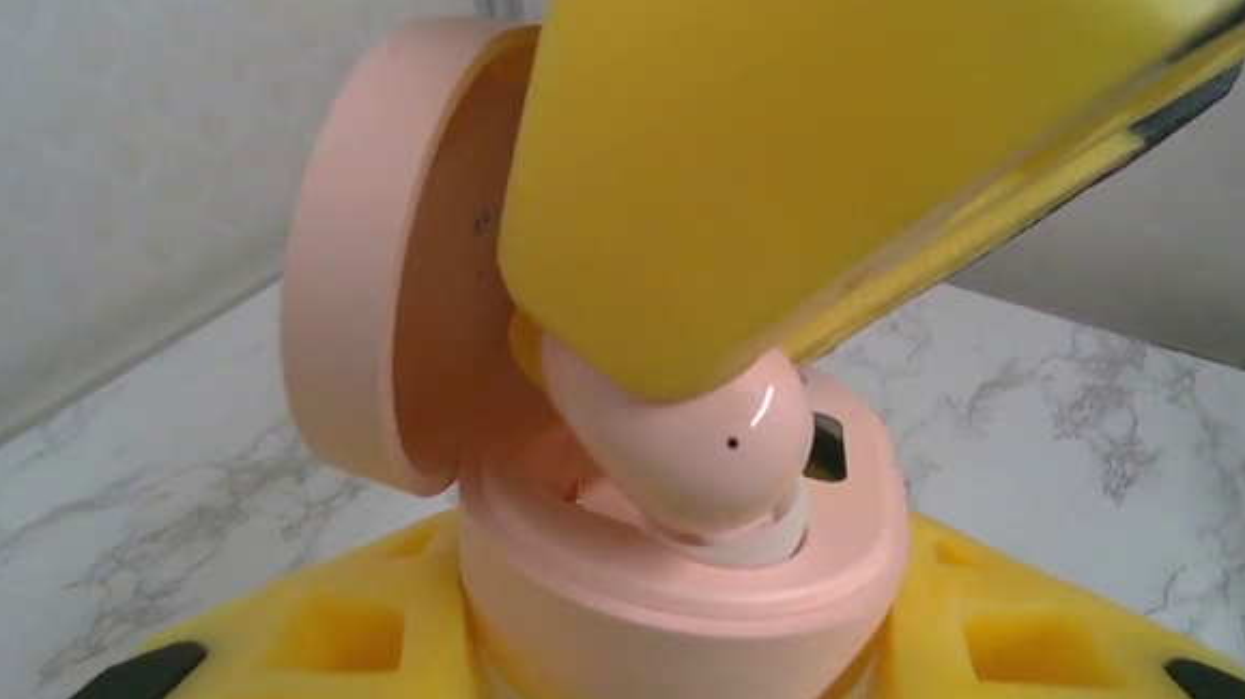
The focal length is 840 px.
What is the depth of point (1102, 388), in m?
0.583
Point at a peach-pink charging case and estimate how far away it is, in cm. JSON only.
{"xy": [663, 654], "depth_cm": 5.6}
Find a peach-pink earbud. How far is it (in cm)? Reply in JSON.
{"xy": [710, 465], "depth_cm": 5.2}
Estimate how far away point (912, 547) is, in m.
0.074
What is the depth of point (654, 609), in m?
0.056
